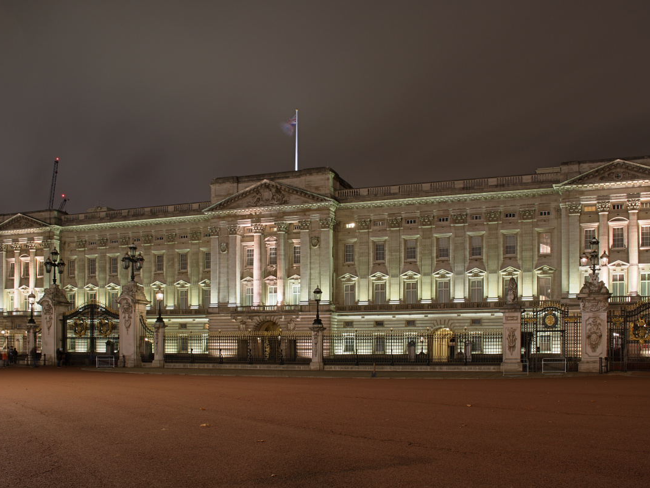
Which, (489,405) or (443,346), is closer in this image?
(489,405)

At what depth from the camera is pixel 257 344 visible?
51896 mm

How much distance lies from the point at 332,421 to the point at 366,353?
135 feet

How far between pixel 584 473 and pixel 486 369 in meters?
21.1

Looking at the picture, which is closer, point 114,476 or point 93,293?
point 114,476

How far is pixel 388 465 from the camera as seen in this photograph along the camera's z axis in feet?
29.1

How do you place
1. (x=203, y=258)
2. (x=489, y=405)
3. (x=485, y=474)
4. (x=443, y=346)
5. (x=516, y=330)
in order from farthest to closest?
(x=203, y=258) > (x=443, y=346) > (x=516, y=330) > (x=489, y=405) > (x=485, y=474)

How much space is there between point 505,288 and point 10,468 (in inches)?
1855

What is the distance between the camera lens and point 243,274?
5885 centimetres

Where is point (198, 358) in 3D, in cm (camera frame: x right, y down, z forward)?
(-825, 744, 4105)

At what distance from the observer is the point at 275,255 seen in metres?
58.1

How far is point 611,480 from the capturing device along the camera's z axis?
7.96 m

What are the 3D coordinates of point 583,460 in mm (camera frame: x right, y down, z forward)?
(3748, 3134, 9015)

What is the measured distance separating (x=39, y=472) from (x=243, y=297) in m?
49.8

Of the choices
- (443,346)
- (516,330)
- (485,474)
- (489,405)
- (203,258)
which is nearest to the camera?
(485,474)

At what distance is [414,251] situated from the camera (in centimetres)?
5536

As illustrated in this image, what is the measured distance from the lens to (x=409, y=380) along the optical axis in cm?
2521

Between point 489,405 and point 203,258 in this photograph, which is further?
point 203,258

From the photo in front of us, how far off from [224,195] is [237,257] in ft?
20.6

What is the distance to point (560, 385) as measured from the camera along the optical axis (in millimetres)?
20647

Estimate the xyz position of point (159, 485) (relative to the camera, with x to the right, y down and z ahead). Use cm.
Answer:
(-212, 308, 808)

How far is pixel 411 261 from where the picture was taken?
55.1 metres

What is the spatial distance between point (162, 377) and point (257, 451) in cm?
1832
